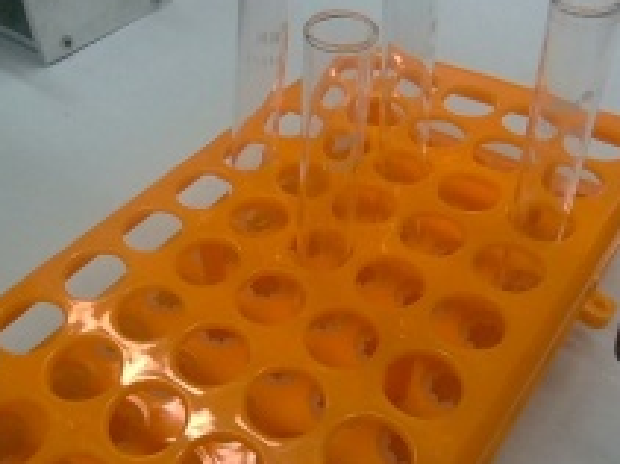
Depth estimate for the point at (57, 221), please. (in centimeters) 26.1 cm
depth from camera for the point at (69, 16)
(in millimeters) 355 mm
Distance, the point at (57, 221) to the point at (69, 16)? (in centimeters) 15.4 cm
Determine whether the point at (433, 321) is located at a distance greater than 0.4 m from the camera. No
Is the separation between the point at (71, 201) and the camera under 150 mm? No
